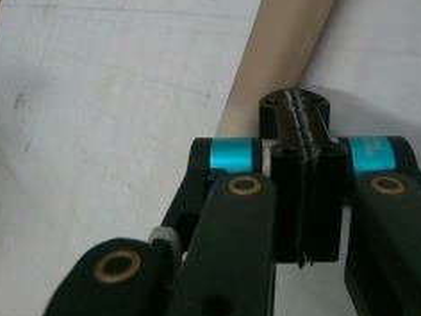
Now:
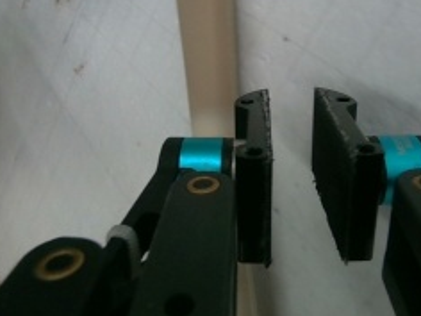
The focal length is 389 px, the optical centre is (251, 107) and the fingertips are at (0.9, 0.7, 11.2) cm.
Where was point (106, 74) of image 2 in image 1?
[41, 143]
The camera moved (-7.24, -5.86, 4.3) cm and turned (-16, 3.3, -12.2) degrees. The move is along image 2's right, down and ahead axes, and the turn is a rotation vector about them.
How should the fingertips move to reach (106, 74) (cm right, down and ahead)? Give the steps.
In image 1: (41, 143)
Lens distortion: small
Without the rotation = (41, 143) rotated by (16, -3.3, 12.2) degrees = (13, -18)
Parallax in x = 13 - 106 = -93 px
Pixels from centre = 13 - 251 = -238 px
Depth = (focal length * move right - pixels from centre * move ahead) / parallax = (389 * (-7.24) - (-238) * 4.3) / (-93) = (-2816.36 - (-1023.4)) / (-93) = -1792.96 / (-93) = 19.3 cm
Right of the camera = (x - centre x) * depth / focal length = (106 - 251) * 19.3 / 389 = -7.2 cm
Down from the camera = (y - centre y) * depth / focal length = (74 - 107) * 19.3 / 389 = -1.6 cm
Offset = (right, down, depth) - fingertips = (-7.2, -1.6, 19.3) - (0.9, 0.7, 11.2) = (-8.1, -2.3, 8.1) cm
Between the fingers? no
